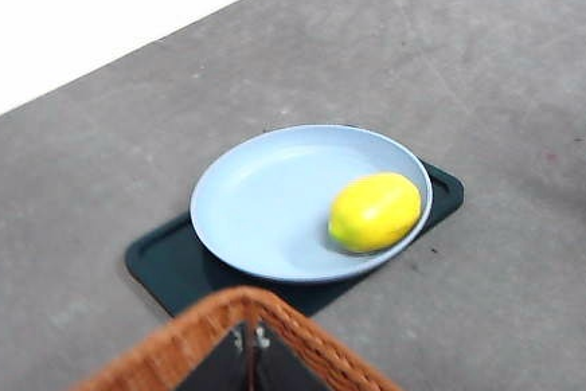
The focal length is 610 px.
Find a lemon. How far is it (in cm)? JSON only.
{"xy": [377, 208], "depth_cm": 45.8}
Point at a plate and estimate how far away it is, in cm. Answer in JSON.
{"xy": [260, 204], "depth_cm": 55.7}
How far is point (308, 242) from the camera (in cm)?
51.0
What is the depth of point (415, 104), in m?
0.658
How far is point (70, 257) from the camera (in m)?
0.546
